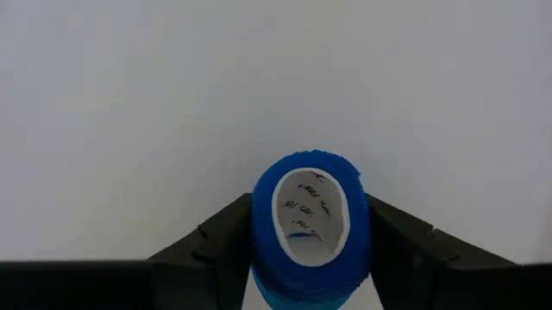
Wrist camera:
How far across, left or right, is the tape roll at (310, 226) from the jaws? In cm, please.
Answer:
Right: 0.3 centimeters.
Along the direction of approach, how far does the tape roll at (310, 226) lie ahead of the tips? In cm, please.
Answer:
0.6 centimeters.
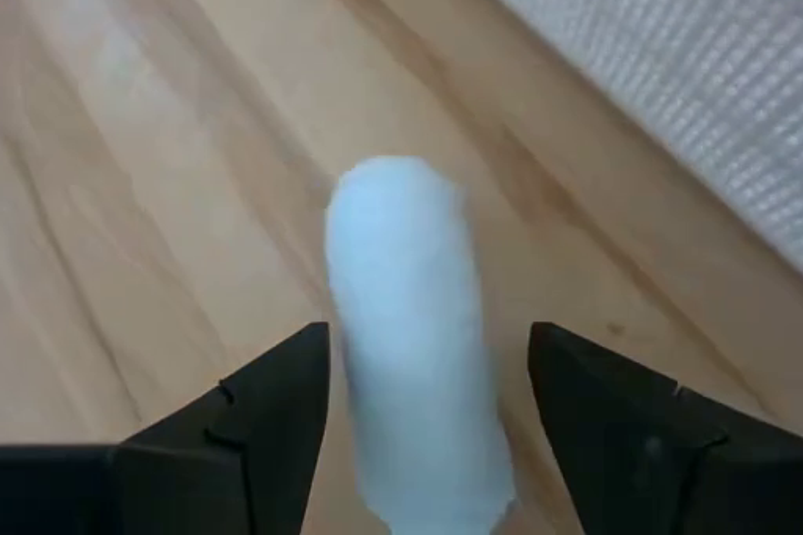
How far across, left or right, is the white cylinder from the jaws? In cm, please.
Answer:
Left: 0.3 centimeters.
